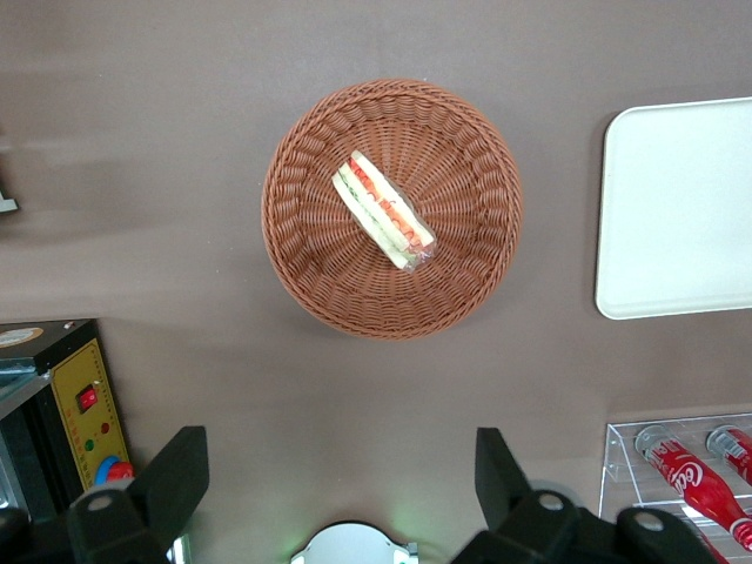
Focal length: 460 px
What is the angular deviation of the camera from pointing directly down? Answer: 17°.
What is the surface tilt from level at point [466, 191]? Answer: 4°.
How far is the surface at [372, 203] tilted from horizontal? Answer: 42°.
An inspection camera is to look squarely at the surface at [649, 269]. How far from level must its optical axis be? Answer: 90°.
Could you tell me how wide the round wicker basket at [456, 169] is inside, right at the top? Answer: 272 millimetres.
